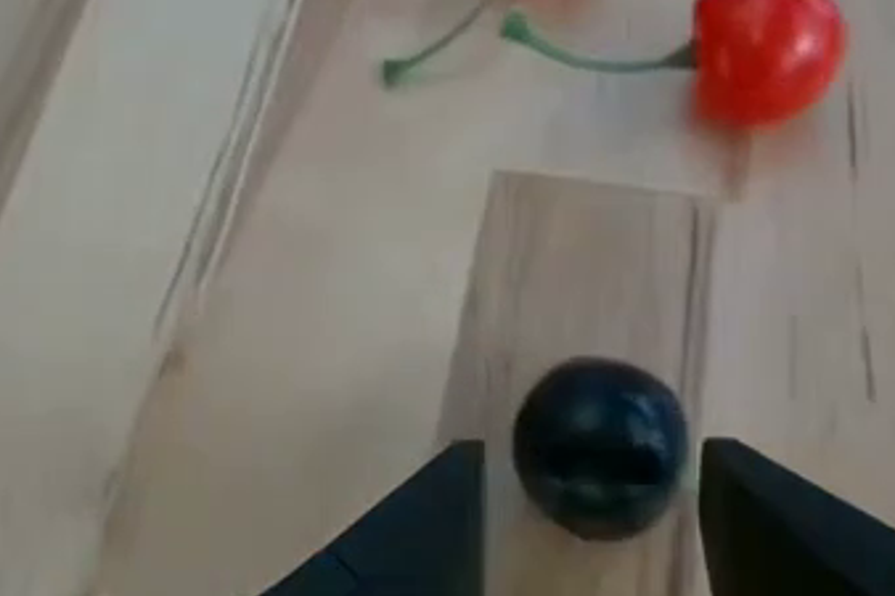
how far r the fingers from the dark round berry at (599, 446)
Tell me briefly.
From the end effector fingertips to the dark round berry at (599, 446) it is 0.8 centimetres.
